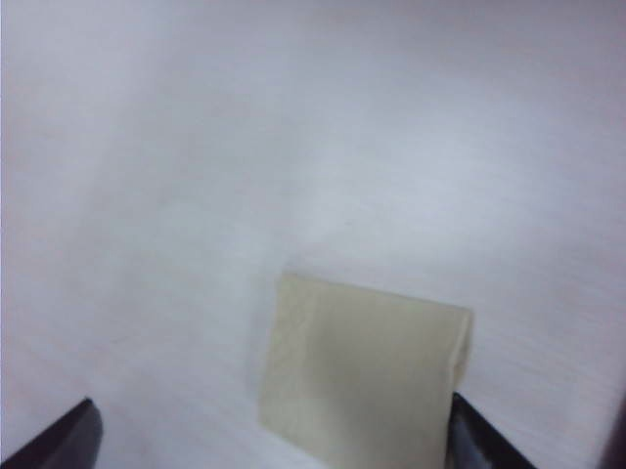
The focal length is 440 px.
Q: Give the depth of the spot at pixel (395, 286) relative to the camera. Measure in centimeters. Tell me briefly.
A: That's 15.6 cm.
Q: Depth reading at the spot at pixel (540, 240) (centimeters)? Tell me briefly.
A: Approximately 15.3 cm.
Q: Quick sanity check: the spot at pixel (402, 215) more than 10 cm out from the camera?
A: yes
